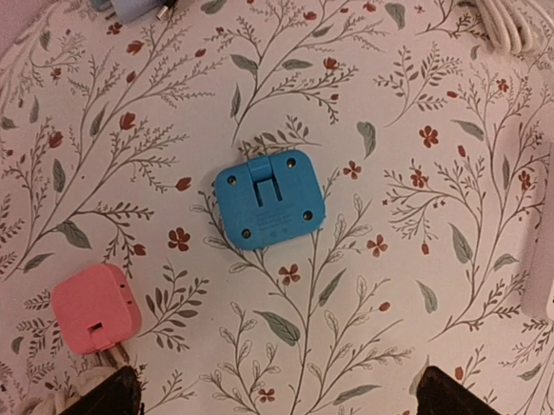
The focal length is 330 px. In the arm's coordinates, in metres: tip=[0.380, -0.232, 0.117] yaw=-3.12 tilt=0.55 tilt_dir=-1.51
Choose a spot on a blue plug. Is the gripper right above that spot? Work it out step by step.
Blue plug: pixel (268, 200)
Going straight down, the gripper lands at: (282, 322)
Offset right in the picture ≈ -0.009 m
Offset up in the picture ≈ 0.079 m
Picture right, in the arm's axes = (cos(yaw), sin(yaw)) = (cos(-3.12), sin(-3.12)) = (-1.000, -0.022)
Picture up, in the arm's axes = (-sin(yaw), cos(yaw)) = (0.022, -1.000)
Move = offset right * picture right + offset up * picture up = -0.009 * (-1.000, -0.022) + 0.079 * (0.022, -1.000) = (0.011, -0.079) m
Target = tip + move = (0.380, -0.232) + (0.011, -0.079) = (0.391, -0.311) m
Length of the move = sqrt(0.011^2 + (-0.079)^2) = 0.080 m
Lined up (within 0.02 m)? 0.080 >= 0.02, so no
